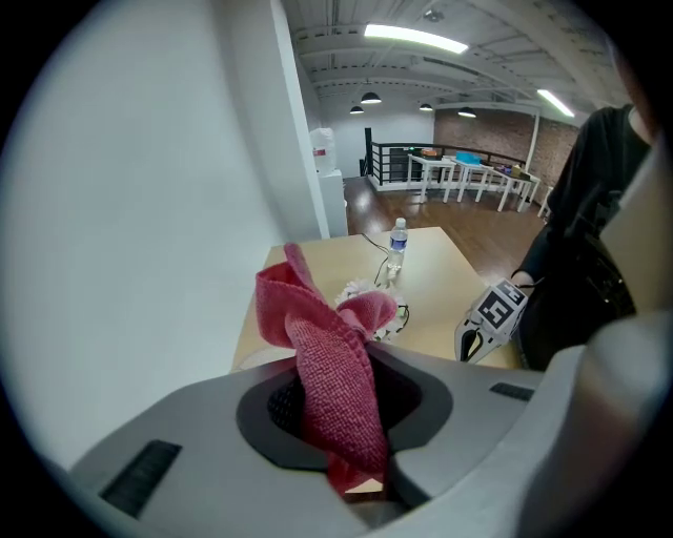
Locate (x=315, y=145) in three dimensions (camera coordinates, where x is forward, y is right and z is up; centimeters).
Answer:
(138.5, -22.2, 124.9)

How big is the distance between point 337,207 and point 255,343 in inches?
65.44

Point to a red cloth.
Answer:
(331, 369)

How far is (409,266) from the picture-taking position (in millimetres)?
672

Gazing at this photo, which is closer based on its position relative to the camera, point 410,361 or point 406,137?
point 410,361

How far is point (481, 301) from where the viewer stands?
23.4cm

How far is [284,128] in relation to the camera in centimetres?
71.7

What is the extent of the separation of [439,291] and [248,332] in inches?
29.88

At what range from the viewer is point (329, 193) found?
168.2 cm

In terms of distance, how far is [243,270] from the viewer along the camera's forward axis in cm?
62.9

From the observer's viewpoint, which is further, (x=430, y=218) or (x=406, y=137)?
(x=406, y=137)

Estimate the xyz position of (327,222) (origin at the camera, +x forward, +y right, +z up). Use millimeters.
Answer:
(1917, -124, 553)

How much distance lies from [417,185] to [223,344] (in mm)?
4213

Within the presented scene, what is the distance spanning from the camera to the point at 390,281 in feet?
2.066

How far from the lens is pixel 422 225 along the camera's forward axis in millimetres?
2239

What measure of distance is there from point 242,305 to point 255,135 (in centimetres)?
94.5

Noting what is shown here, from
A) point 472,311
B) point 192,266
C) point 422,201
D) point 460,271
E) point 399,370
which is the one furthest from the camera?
point 422,201

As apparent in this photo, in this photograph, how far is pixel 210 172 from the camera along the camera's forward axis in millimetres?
441
